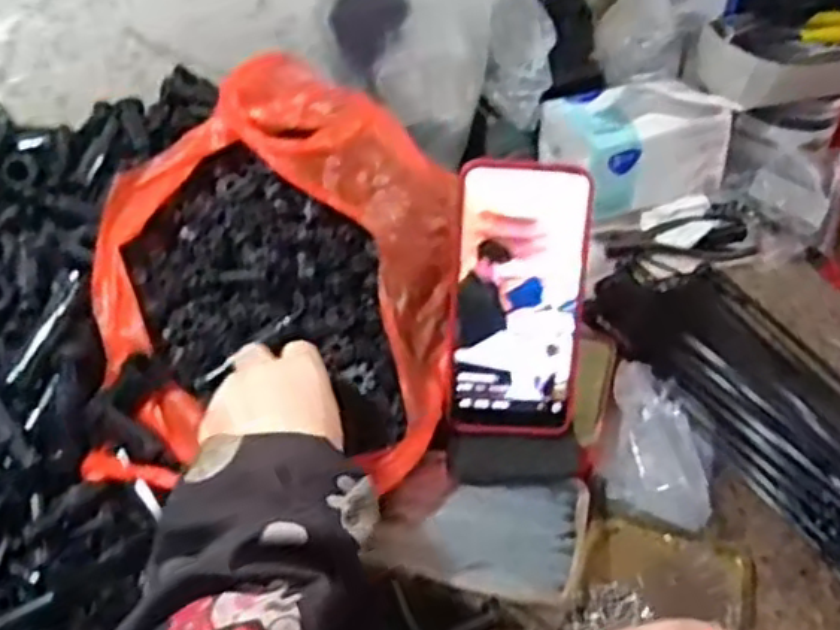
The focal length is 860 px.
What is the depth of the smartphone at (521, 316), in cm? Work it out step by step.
Edge pixels: (528, 162), (514, 435)
Real size across the line of sight ≈ 16.2 cm
Size in the image = √((528 − 514)² + (435 − 162)²) = 273 px
Distance = focal length × real size ÷ size in the image = 860 × 16.2 ÷ 273 = 51.0 cm
